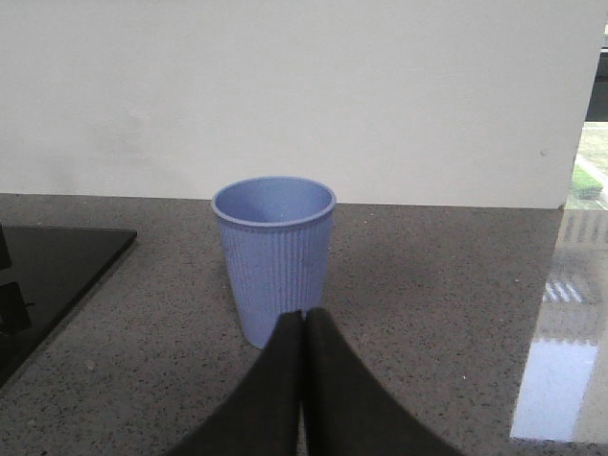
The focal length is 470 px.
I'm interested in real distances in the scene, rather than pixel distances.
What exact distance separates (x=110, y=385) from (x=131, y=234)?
0.202m

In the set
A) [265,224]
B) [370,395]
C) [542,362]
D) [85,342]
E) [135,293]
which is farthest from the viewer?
[135,293]

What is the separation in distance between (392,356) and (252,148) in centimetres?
31.5

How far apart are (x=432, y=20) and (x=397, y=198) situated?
0.636 feet

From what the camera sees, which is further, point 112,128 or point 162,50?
point 112,128

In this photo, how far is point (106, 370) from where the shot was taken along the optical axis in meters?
0.322

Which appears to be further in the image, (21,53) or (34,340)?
(21,53)

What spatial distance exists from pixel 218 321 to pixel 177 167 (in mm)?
268

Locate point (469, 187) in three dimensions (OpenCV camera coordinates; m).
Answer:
(0.189, -0.046, 0.536)

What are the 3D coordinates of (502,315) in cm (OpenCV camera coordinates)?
(15.4, 6.8, 36.7)

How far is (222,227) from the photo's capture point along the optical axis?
11.41 inches

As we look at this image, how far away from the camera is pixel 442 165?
0.528 meters

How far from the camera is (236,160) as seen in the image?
56.2cm

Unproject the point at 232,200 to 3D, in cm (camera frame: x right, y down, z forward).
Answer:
(-5.0, -2.0, 33.0)

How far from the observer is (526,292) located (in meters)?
0.395

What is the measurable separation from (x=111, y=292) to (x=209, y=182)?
0.211 metres

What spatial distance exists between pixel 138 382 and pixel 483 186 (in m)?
0.411

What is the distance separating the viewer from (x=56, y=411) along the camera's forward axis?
29.1 cm

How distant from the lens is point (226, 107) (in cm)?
53.3

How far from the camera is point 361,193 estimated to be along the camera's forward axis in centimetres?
55.8

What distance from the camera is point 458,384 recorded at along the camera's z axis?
304 mm

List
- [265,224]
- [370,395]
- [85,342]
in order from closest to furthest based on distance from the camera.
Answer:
1. [370,395]
2. [265,224]
3. [85,342]

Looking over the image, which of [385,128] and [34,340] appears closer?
[34,340]
